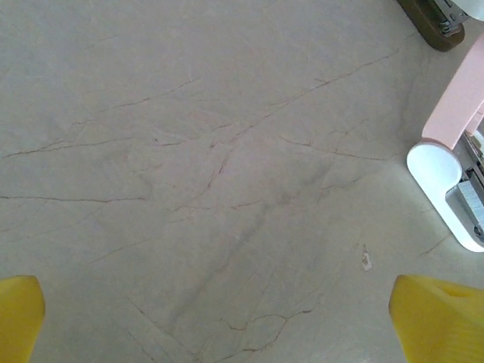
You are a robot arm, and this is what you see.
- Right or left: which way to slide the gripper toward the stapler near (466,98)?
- Right
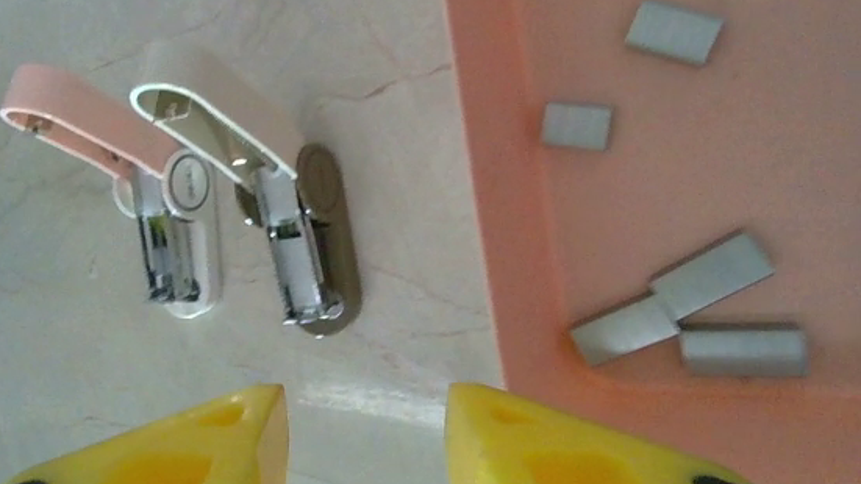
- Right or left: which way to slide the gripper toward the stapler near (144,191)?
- Left
